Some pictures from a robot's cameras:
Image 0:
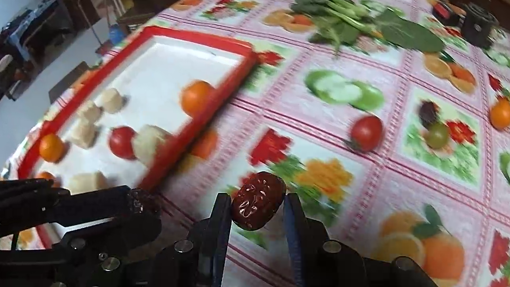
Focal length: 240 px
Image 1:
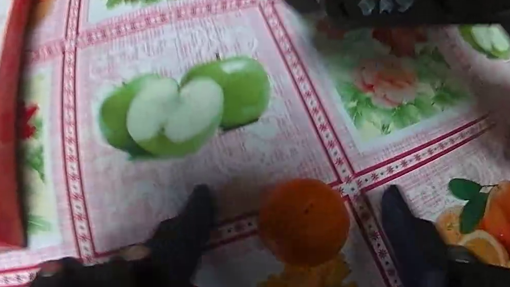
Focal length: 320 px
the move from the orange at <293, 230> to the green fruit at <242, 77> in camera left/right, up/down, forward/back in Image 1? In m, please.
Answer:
left: 0.026, up: 0.059, forward: 0.050
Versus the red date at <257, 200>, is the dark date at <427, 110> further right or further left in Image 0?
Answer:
right
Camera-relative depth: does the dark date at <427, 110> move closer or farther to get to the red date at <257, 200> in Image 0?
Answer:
closer
